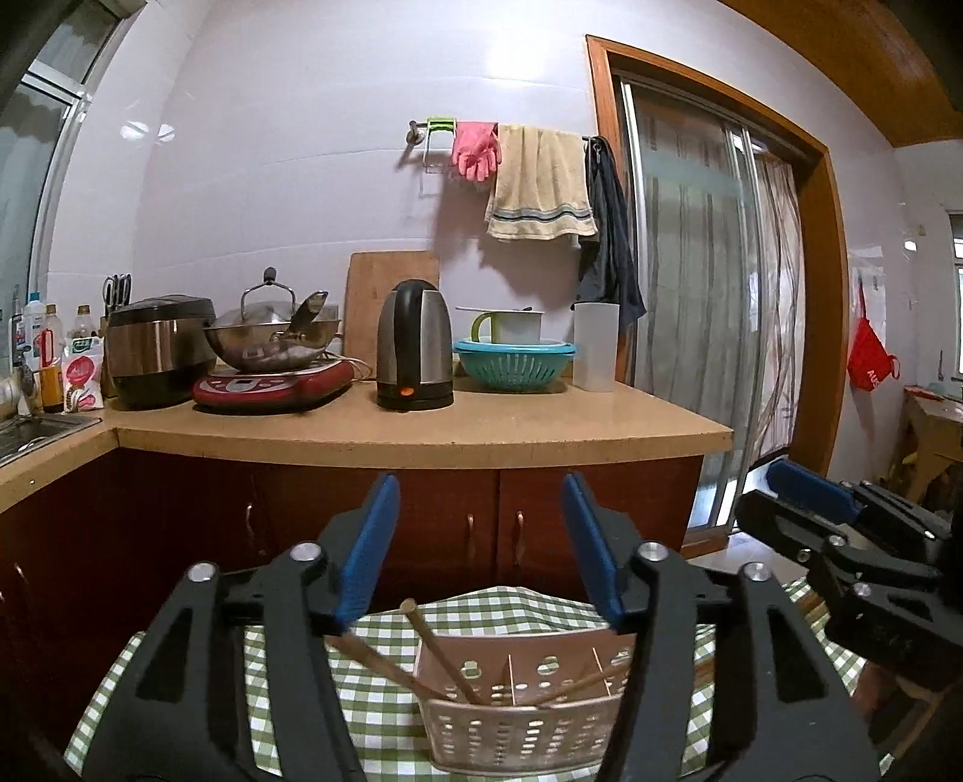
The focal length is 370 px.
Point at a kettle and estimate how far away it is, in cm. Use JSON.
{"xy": [413, 324], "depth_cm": 61.0}
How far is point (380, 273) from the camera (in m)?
0.957
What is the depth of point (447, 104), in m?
0.905
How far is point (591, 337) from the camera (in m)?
0.850
